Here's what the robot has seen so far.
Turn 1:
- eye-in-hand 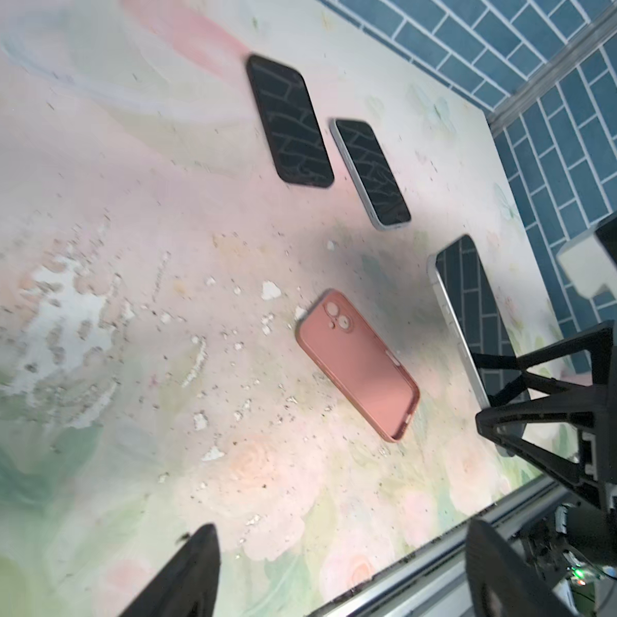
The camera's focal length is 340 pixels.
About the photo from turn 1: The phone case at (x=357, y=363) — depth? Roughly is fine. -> The z-distance from the camera to the phone case at (x=357, y=363) is 35cm.
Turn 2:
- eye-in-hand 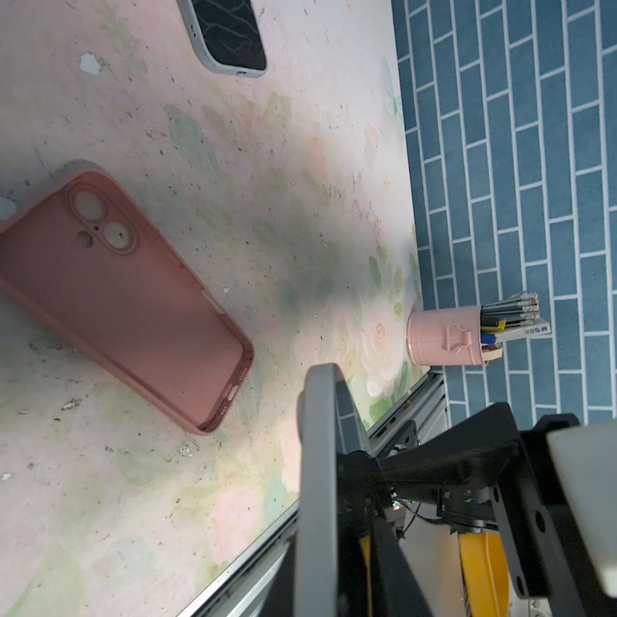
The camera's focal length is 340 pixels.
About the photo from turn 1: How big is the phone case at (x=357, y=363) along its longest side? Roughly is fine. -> The span of the phone case at (x=357, y=363) along its longest direction is 16cm.
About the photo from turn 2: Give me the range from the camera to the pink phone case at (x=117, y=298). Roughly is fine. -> Along the camera's viewing axis, the pink phone case at (x=117, y=298) is 19cm out.
